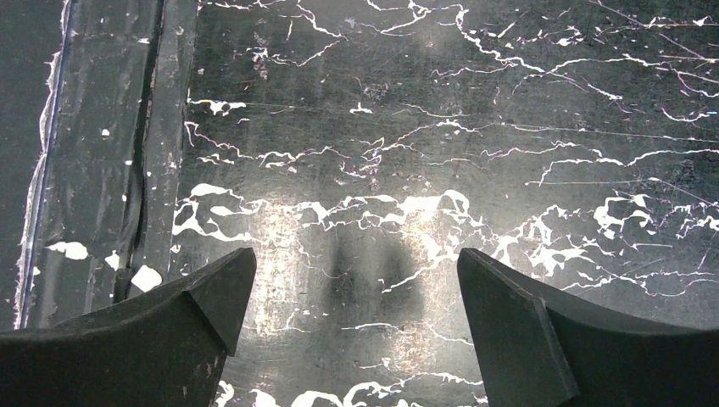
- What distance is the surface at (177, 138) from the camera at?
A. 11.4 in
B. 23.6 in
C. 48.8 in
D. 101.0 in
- A
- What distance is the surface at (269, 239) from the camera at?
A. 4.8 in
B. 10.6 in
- B
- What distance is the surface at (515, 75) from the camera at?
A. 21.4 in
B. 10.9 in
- B
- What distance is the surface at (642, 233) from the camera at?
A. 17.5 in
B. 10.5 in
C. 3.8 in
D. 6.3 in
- B
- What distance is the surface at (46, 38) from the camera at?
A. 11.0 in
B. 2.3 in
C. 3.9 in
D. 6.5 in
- A
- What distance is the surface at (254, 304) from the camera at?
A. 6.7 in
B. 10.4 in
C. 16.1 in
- B
